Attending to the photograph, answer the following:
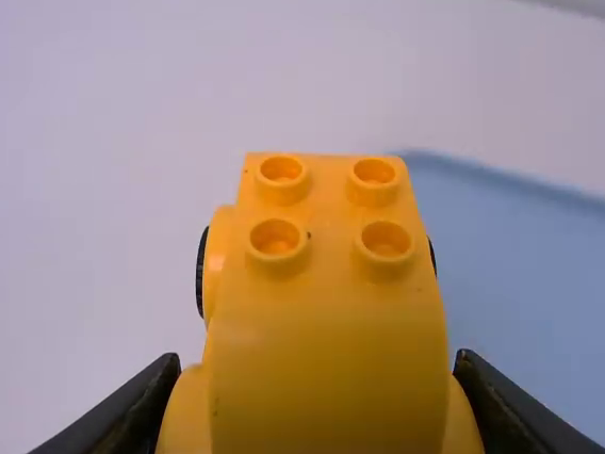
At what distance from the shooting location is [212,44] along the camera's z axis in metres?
0.271

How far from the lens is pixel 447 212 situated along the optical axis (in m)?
0.223

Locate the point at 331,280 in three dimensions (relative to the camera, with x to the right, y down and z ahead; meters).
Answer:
(0.005, 0.008, 0.065)

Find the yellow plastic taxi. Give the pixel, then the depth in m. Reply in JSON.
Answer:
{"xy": [328, 318], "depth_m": 0.060}

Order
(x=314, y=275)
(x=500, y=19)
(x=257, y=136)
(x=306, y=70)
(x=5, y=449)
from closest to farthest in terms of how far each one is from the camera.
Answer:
(x=314, y=275) < (x=5, y=449) < (x=257, y=136) < (x=306, y=70) < (x=500, y=19)

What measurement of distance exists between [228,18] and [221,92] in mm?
66

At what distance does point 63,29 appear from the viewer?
0.885ft

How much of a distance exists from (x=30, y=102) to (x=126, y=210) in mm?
95

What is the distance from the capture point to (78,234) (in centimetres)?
21.0

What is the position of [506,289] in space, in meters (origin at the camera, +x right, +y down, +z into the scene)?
(0.103, 0.031, 0.207)

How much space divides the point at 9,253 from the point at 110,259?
48 mm

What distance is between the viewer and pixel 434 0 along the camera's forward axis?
0.305 meters

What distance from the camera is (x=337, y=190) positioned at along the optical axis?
8.5 cm

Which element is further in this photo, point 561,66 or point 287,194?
point 561,66

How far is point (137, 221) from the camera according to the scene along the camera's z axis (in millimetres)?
215

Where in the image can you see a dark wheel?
(199, 270)

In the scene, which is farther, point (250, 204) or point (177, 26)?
point (177, 26)

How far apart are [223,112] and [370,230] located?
0.199 m

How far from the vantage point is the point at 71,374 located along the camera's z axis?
183mm
